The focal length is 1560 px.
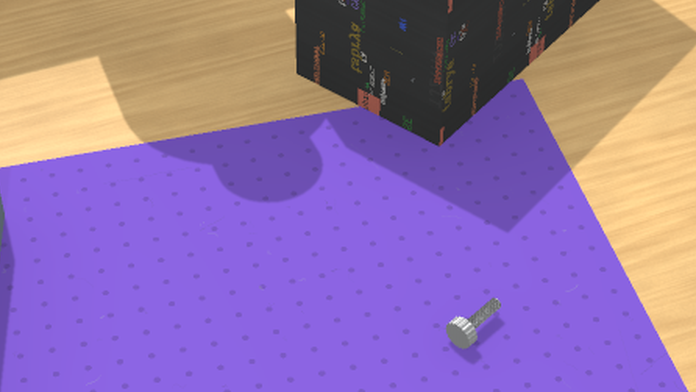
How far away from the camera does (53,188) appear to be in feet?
1.75

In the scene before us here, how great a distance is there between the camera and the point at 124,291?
0.50m

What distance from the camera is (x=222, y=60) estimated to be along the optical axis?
582 millimetres

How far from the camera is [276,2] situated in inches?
23.91

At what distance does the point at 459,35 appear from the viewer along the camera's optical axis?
1.707ft

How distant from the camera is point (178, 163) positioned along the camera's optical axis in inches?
21.30

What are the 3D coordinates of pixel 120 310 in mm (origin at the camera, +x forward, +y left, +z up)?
(492, 72, -36)

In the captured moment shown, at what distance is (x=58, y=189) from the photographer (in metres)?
0.53

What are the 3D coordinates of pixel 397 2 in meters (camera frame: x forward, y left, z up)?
(0.519, -0.016, 0.064)

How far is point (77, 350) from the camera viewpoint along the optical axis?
0.48 meters

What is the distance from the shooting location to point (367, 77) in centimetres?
55.0
